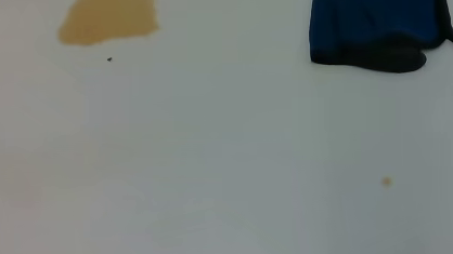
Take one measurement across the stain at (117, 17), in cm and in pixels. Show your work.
Actual span ≈ 8.6 cm
Edge pixels: (72, 6), (157, 28)
Span in the image = √((157 - 72)² + (28 - 6)²) = 88 px
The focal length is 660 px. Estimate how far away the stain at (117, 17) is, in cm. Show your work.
Distance from the camera = focal length · actual span / span in the image = 660 · 8.6 / 88 = 64.5 cm
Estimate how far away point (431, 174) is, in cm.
51.9
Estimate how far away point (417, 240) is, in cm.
49.0
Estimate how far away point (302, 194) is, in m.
0.512
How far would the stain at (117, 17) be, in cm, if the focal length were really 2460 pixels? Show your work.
Distance from the camera = focal length · actual span / span in the image = 2460 · 8.6 / 88 = 240.4 cm
